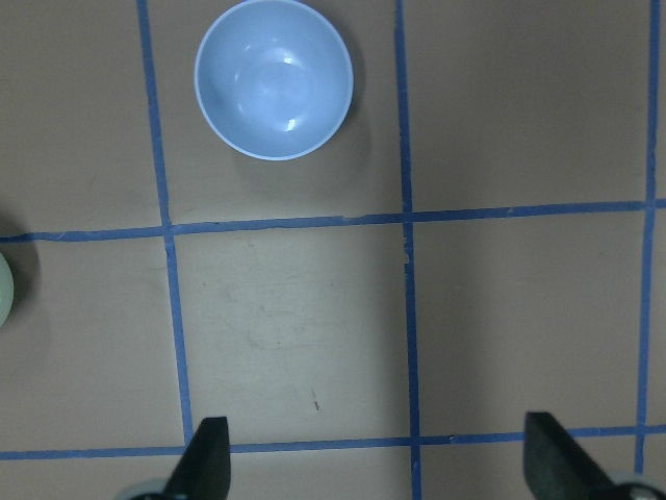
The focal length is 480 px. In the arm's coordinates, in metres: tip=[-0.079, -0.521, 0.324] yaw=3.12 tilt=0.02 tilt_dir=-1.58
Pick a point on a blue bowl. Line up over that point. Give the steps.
Blue bowl: pixel (274, 75)
Going straight down, the gripper lands at: (350, 276)
Offset right in the picture ≈ -0.068 m
Offset up in the picture ≈ 0.195 m
Picture right, in the arm's axes = (cos(yaw), sin(yaw)) = (cos(3.12), sin(3.12)) = (-1.000, 0.022)
Picture up, in the arm's axes = (-sin(yaw), cos(yaw)) = (-0.022, -1.000)
Move = offset right × picture right + offset up × picture up = -0.068 × (-1.000, 0.022) + 0.195 × (-0.022, -1.000) = (0.064, -0.196) m
New position = tip + move = (-0.079, -0.521) + (0.064, -0.196) = (-0.015, -0.717) m
Distance to move = √(0.064² + (-0.196)²) = 0.206 m
Lined up already (within 0.02 m)? 0.206 ≥ 0.02, so no
